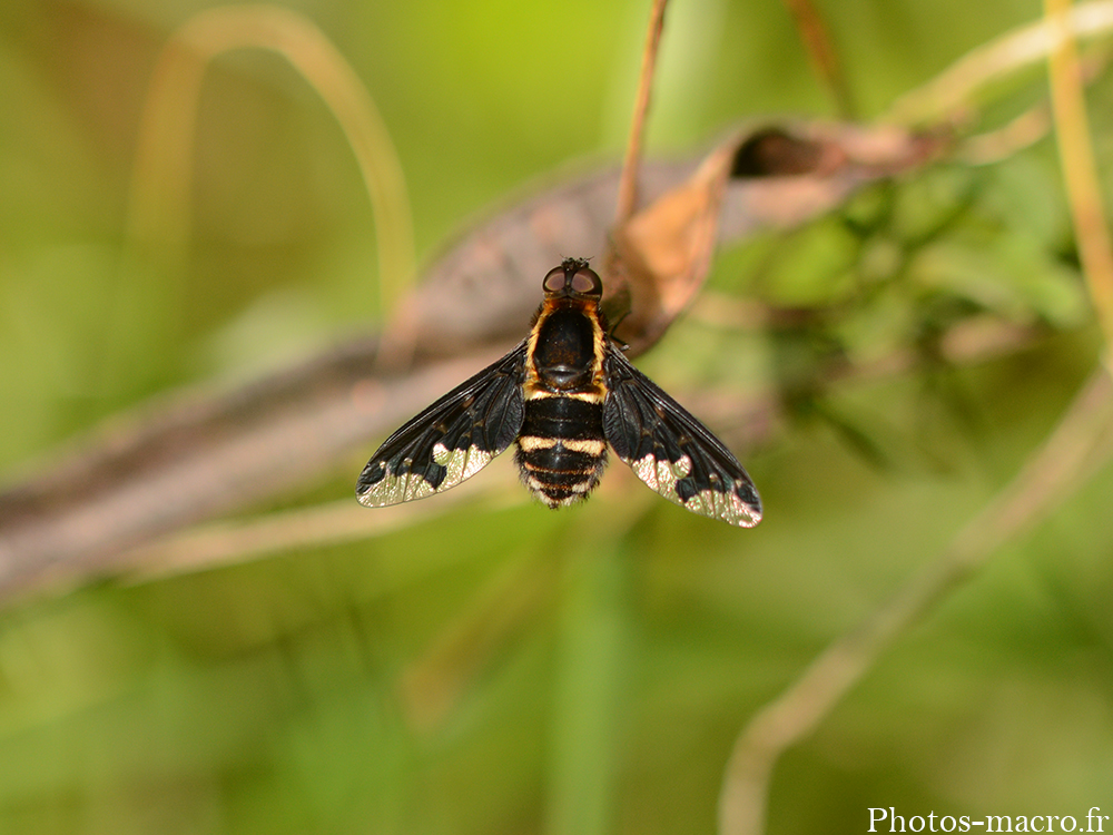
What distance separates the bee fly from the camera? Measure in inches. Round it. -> Roughly 3 inches.
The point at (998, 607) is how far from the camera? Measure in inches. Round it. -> Roughly 3 inches.
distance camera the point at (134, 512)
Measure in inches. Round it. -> Roughly 3 inches.
